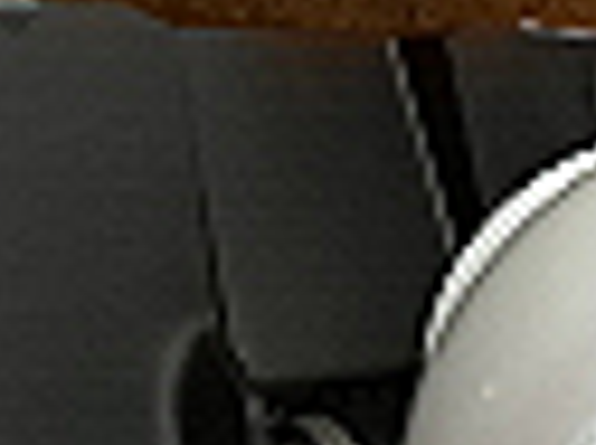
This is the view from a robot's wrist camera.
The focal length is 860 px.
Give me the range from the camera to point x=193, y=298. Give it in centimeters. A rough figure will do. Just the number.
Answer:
45
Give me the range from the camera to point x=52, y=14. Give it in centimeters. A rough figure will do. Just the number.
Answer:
46
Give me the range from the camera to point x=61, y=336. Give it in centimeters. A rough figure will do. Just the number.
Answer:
42
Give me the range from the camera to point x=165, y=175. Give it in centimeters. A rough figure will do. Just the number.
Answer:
47
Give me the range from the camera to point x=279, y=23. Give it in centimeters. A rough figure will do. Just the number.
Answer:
84
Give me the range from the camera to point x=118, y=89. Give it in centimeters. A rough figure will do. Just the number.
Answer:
47
